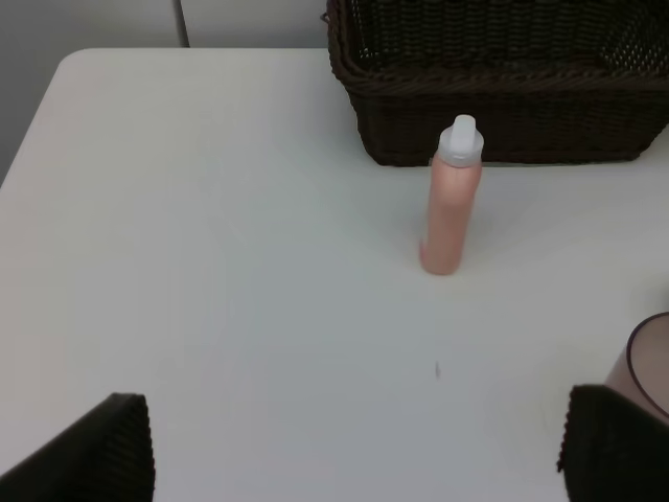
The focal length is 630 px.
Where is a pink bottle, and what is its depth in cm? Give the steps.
Pixel: (453, 198)
Opposite edges: (430, 192), (473, 197)
Size in the image = √((473 - 430)² + (197 - 192)²) = 43 px
True size ≈ 2.8 cm
Depth = focal length × true size / size in the image = 630 × 2.8 / 43 = 41.0 cm
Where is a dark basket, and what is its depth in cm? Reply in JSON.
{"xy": [502, 84], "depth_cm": 45.9}
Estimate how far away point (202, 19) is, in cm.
66.8
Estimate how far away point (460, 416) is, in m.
0.393
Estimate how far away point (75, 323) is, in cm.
43.7
